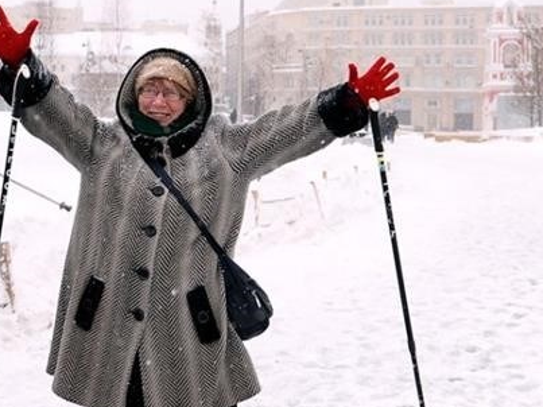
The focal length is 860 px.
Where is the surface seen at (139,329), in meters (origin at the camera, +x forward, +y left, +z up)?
(2.89, 0.44, -0.42)

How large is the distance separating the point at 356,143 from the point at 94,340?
3518cm

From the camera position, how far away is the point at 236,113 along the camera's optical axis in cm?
2887

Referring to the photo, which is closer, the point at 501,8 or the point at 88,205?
the point at 88,205

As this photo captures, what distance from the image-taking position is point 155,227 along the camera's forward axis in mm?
2894

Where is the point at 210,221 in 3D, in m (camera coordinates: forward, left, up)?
(2.98, 0.21, -0.06)

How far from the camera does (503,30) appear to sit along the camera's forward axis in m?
76.7

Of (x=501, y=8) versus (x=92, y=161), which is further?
(x=501, y=8)

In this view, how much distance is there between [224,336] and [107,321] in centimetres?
41

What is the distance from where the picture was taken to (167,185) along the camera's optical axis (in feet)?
9.48

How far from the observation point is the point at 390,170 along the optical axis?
25.1 metres

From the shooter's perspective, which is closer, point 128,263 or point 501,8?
point 128,263

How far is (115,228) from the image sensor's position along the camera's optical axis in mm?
2935

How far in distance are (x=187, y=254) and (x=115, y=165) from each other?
0.40 m

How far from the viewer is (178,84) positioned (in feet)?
9.68

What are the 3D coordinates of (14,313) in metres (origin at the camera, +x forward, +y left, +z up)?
(6.77, 2.03, -0.87)

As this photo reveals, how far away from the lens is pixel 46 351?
6193mm

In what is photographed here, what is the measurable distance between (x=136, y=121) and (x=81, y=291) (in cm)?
61

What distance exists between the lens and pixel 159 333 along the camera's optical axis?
2.92m

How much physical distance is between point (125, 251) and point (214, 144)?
0.49m

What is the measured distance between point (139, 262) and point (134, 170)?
0.31 meters
